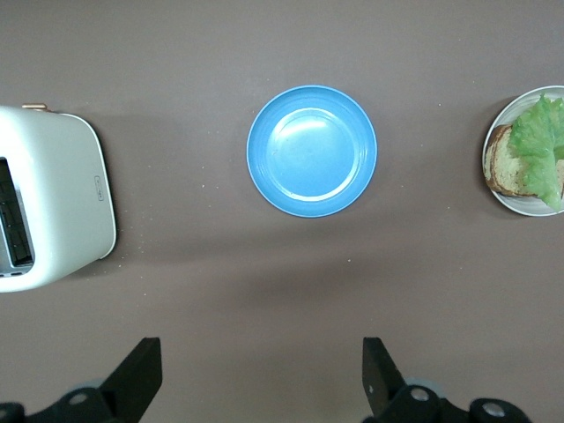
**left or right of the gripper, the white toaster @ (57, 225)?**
left

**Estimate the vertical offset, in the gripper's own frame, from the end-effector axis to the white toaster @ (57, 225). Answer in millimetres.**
28mm up

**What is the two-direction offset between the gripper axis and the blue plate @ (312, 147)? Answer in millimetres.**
53mm right; 135mm up

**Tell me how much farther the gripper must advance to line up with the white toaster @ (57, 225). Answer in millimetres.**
252mm

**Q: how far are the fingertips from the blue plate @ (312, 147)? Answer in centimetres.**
40.9cm

